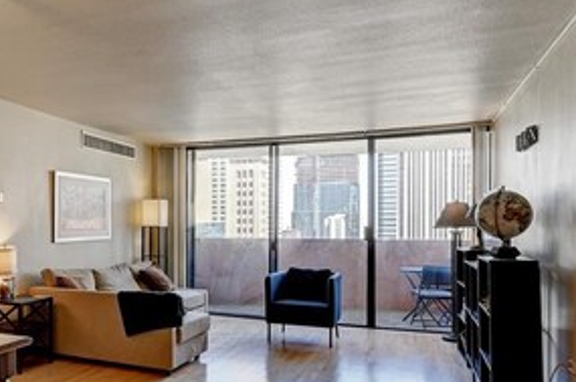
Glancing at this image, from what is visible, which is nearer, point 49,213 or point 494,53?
point 494,53

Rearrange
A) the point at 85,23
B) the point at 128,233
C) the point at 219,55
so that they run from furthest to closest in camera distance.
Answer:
1. the point at 128,233
2. the point at 219,55
3. the point at 85,23

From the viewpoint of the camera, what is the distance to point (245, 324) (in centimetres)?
689

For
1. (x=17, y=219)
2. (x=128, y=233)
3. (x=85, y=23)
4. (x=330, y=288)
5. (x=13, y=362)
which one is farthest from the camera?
(x=128, y=233)

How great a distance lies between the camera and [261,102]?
5279mm

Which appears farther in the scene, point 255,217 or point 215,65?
point 255,217

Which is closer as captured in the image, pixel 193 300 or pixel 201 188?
pixel 193 300

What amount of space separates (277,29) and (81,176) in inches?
138

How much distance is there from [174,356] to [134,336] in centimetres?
40

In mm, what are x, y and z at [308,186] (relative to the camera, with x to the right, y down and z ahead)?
(188, -34, 7524)

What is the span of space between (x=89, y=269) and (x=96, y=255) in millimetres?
657

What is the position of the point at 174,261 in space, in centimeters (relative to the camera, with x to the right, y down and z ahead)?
(-167, 104, 760)

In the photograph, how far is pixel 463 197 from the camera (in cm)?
717

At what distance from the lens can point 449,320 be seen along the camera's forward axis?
23.7 ft

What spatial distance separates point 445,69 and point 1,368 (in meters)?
3.84

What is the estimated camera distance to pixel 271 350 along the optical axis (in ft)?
18.0

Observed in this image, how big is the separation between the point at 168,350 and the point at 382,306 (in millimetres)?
3878

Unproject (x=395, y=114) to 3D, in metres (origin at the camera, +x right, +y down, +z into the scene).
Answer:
(1.02, -0.78, 6.12)

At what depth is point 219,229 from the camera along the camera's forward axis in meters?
7.83

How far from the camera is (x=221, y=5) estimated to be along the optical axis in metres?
3.00

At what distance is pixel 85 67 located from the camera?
12.9 ft

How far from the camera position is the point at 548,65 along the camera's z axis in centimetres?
430

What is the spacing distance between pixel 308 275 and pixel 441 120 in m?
2.28
